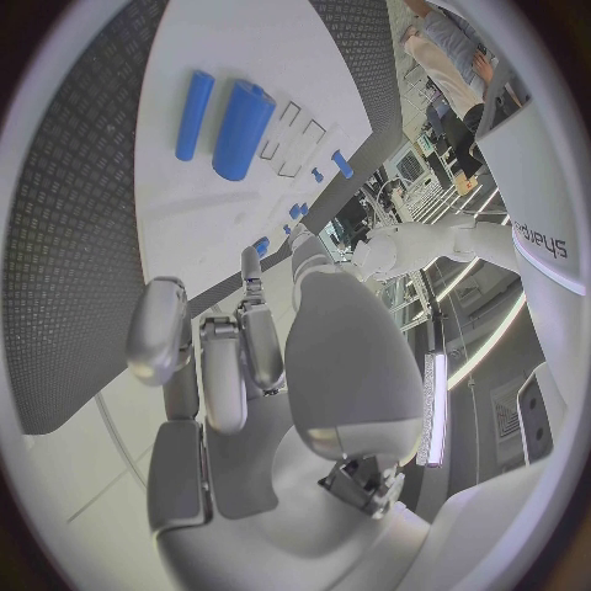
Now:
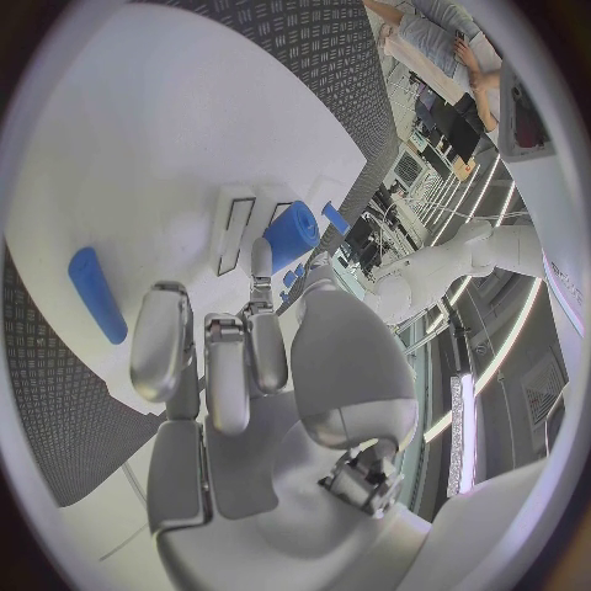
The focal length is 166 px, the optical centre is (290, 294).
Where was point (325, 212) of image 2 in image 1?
[335, 158]
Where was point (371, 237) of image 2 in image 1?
[364, 221]
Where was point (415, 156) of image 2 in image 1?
[419, 159]
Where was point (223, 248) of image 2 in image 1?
[269, 133]
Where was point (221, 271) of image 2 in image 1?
[260, 153]
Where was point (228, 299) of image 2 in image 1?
[249, 196]
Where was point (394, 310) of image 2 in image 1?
[381, 264]
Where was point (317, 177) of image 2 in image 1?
[333, 122]
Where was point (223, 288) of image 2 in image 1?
[250, 180]
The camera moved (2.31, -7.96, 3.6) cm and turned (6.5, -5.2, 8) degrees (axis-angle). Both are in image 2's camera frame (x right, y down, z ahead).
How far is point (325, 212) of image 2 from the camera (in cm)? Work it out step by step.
In image 1: (335, 158)
Lens distortion: too large to triangulate
Depth by eye ≈ 22.4 cm
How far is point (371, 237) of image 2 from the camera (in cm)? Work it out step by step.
In image 1: (364, 221)
Lens distortion: too large to triangulate
Depth by eye ≈ 149.2 cm
